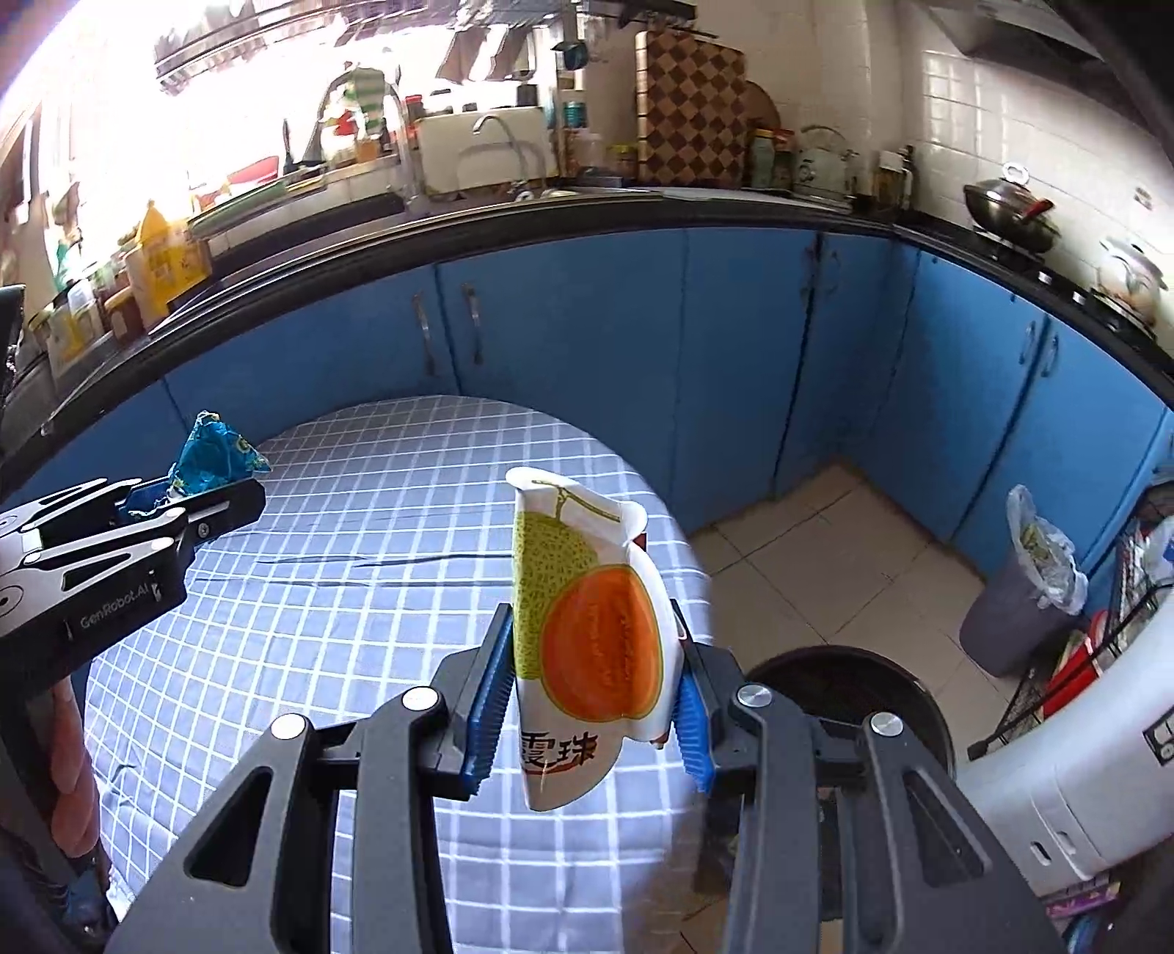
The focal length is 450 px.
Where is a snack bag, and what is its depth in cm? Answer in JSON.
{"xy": [596, 650], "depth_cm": 10.0}
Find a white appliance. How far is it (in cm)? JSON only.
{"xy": [458, 157], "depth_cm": 69.9}
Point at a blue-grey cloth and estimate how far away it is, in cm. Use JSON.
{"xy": [373, 564], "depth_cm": 30.6}
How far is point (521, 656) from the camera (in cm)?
9.4
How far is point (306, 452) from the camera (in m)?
0.423
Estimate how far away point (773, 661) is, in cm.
30.6
